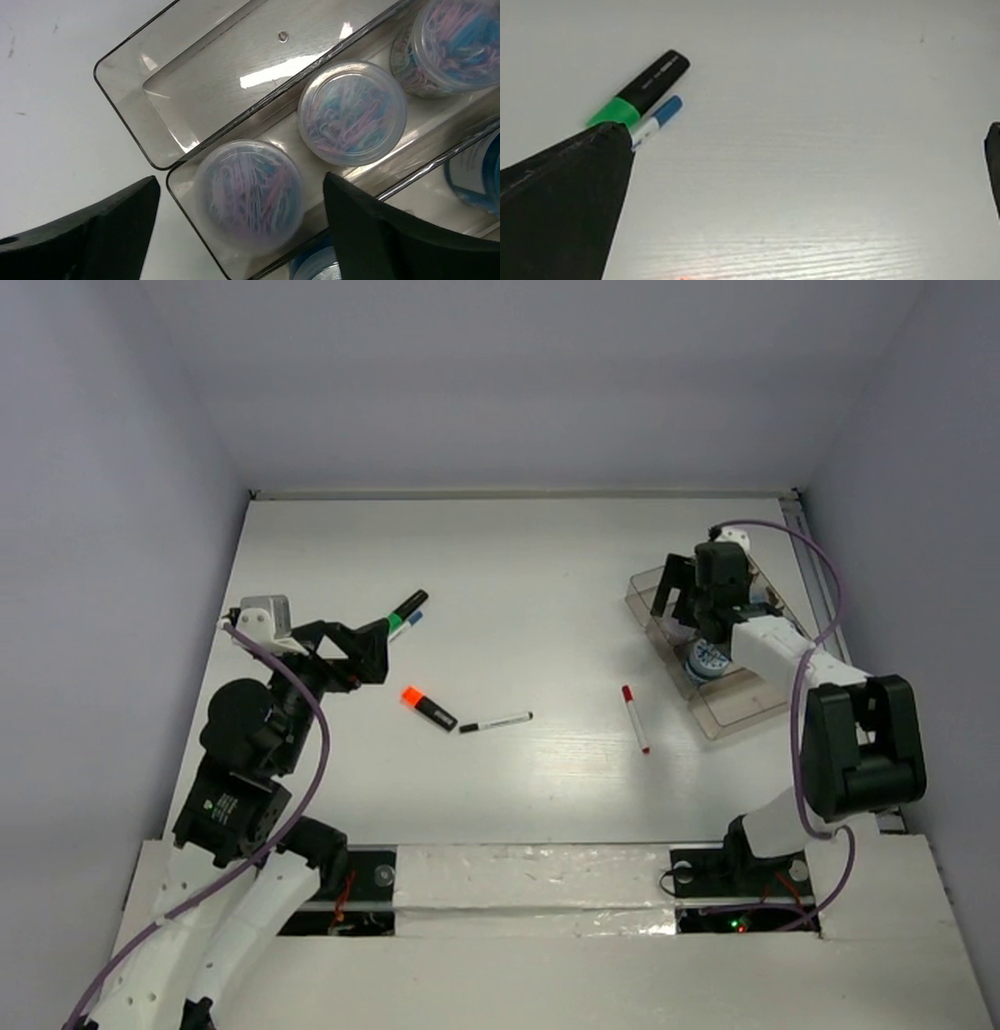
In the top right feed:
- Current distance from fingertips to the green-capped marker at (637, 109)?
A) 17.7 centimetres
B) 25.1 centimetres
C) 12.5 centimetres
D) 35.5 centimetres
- D)
